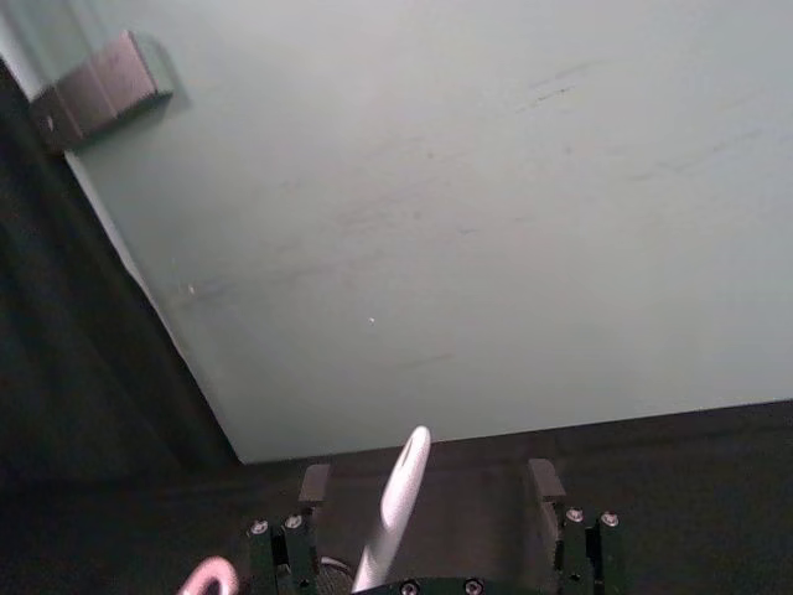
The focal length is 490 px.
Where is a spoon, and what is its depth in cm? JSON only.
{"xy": [400, 502], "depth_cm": 16.5}
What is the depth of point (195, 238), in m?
0.841
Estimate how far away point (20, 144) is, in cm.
80.0
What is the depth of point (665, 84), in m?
0.559
